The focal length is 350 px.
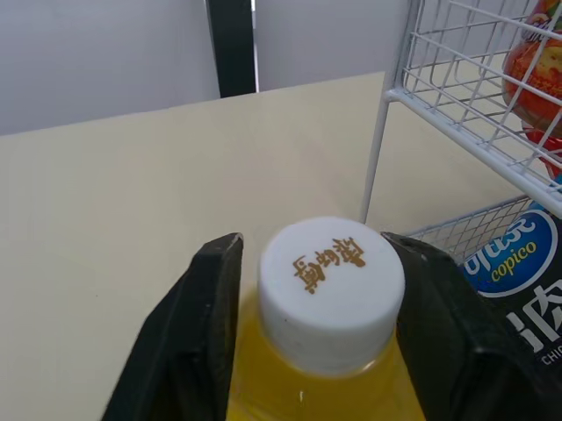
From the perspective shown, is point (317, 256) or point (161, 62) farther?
point (161, 62)

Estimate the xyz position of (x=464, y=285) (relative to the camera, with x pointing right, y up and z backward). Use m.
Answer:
(0.035, -0.014, -0.065)

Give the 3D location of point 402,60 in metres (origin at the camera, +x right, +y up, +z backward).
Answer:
(0.059, 0.073, -0.167)

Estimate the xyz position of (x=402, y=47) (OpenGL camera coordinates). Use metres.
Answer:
(0.057, 0.077, -0.162)

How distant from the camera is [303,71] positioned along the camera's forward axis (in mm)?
656

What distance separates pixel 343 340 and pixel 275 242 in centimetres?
2.5

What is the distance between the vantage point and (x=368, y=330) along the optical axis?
2.54 inches

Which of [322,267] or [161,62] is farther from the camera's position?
[161,62]

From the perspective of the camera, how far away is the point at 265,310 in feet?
0.234

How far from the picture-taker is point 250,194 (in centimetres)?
33.9

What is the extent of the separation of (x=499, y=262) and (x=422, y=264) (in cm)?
14.1

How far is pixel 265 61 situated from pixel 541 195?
0.578 metres

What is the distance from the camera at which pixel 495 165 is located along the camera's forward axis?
0.441 ft

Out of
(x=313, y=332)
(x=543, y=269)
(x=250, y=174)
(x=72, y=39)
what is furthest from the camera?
(x=72, y=39)

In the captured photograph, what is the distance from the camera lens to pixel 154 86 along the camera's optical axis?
571 mm

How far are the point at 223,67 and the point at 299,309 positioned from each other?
0.588m

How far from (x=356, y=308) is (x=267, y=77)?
2.090ft

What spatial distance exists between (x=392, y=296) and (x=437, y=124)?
0.108 meters

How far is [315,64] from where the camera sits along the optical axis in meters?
0.655

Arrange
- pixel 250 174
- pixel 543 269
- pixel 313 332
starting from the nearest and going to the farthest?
pixel 313 332 < pixel 543 269 < pixel 250 174

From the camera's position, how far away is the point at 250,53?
1.903ft

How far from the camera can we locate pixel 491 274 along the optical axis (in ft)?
0.599

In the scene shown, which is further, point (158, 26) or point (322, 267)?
point (158, 26)
